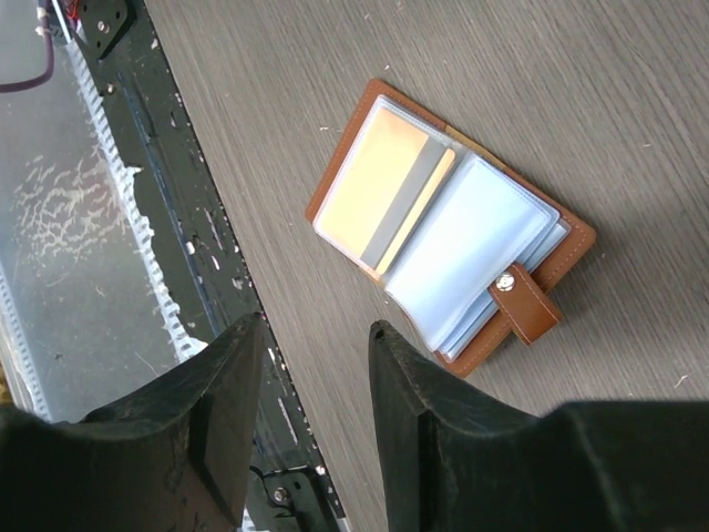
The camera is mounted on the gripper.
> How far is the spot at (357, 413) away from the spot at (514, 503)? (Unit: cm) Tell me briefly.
Between the spot at (357, 413) and the spot at (514, 503), the distance is 30.3 cm.
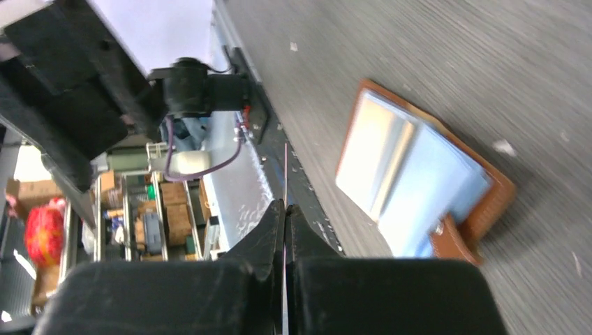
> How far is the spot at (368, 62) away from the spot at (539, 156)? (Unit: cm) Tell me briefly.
Between the spot at (368, 62) and the spot at (539, 156), the distance is 14.9 cm.
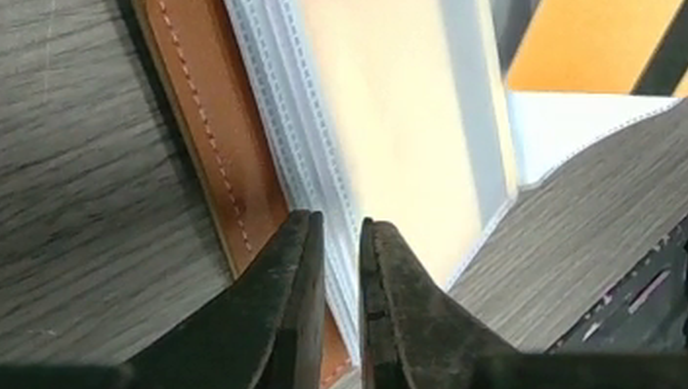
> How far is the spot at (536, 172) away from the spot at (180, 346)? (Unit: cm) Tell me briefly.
Between the spot at (536, 172) and the spot at (180, 346), the distance is 14.4 cm.
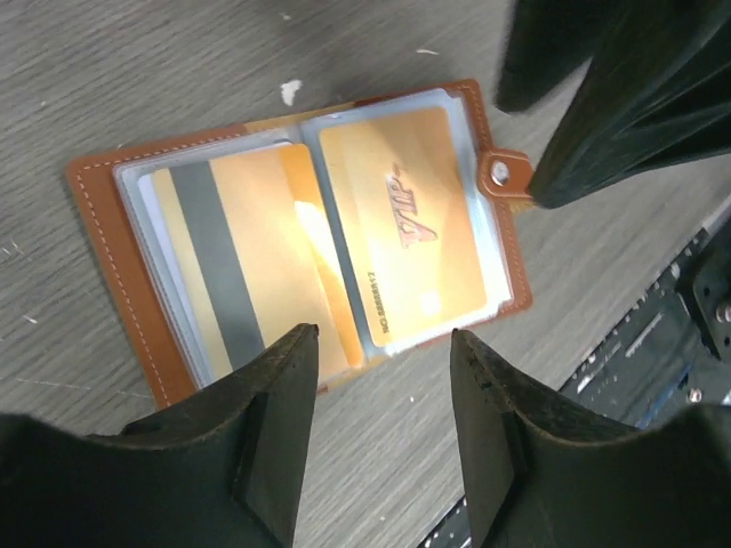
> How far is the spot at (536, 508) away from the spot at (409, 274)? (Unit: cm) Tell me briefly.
Between the spot at (536, 508) and the spot at (409, 274), the distance is 13.7 cm.
